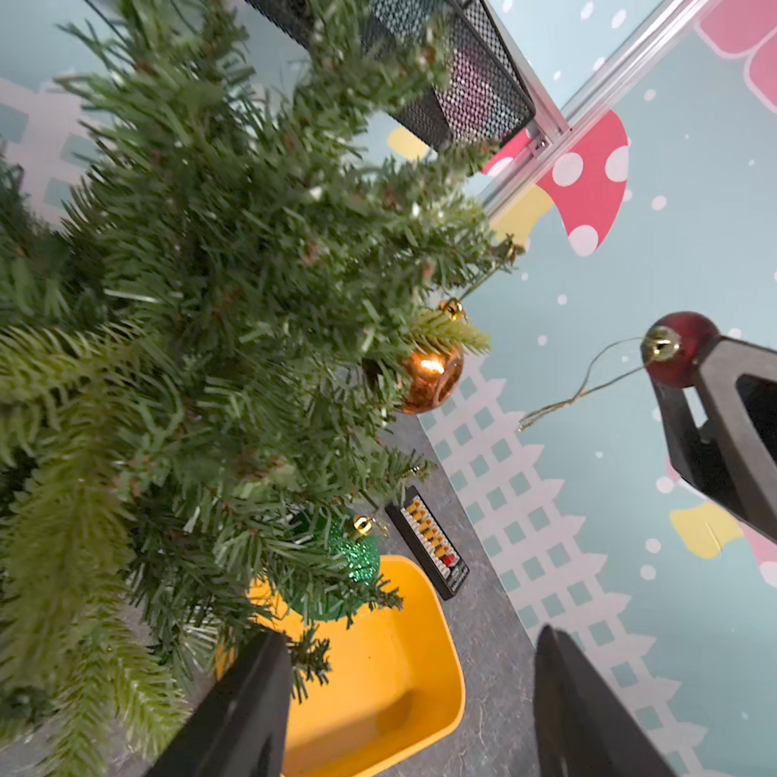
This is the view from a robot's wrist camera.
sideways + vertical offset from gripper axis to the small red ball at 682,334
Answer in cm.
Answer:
right by 10 centimetres, then up by 3 centimetres
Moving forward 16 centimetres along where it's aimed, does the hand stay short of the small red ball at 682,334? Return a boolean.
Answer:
false
